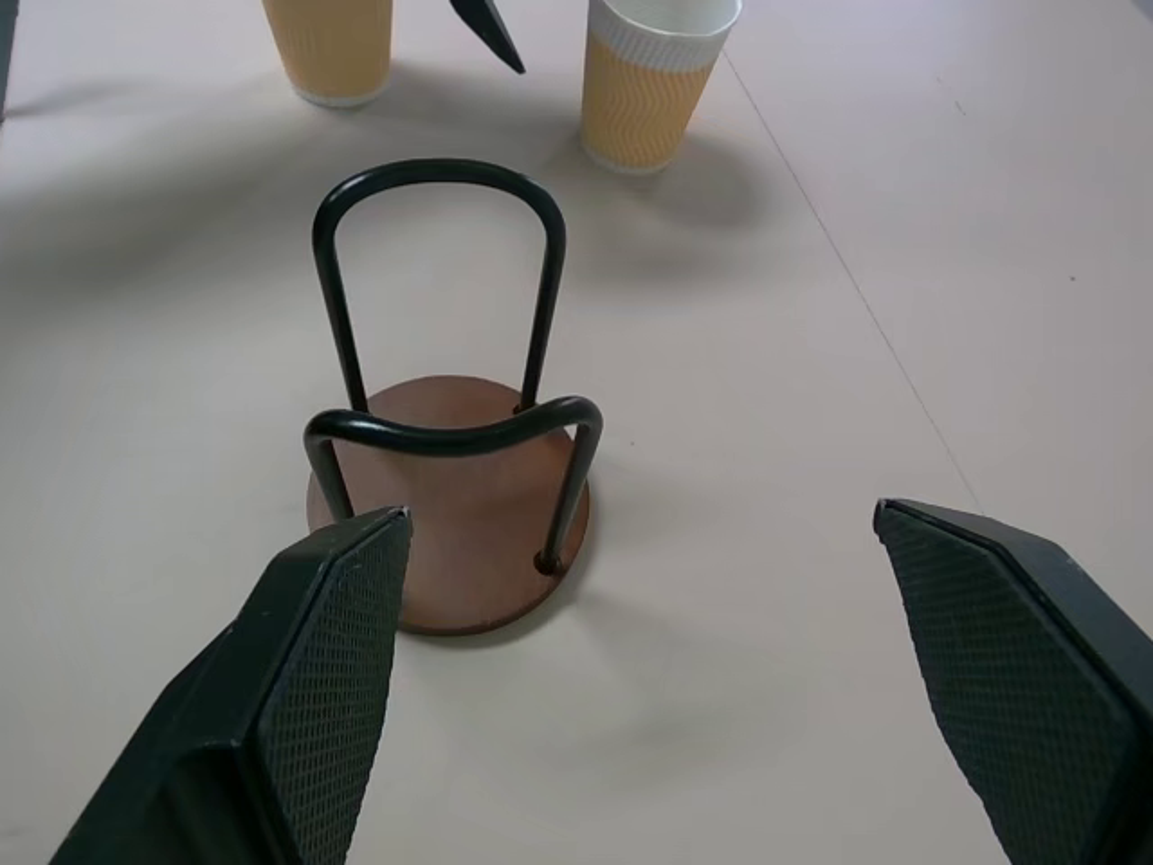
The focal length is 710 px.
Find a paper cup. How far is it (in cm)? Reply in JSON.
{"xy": [334, 44], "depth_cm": 34.2}
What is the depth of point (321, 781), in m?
0.068
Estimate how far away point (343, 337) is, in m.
0.219
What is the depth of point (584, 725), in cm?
23.9
